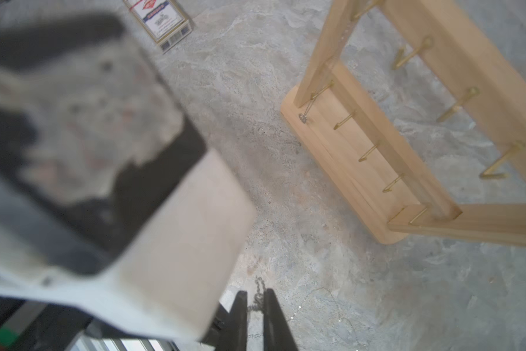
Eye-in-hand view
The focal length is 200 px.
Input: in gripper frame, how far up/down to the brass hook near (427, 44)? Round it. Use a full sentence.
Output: The up/down move of the end effector in its own frame that lines it up with the brass hook near (427, 44) is 4 inches up.
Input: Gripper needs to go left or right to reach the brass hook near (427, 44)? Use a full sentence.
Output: Horizontally, the brass hook near (427, 44) is offset from the gripper to the right.
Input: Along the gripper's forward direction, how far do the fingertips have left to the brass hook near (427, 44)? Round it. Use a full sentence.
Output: The axial distance from the jaws to the brass hook near (427, 44) is 3 inches.
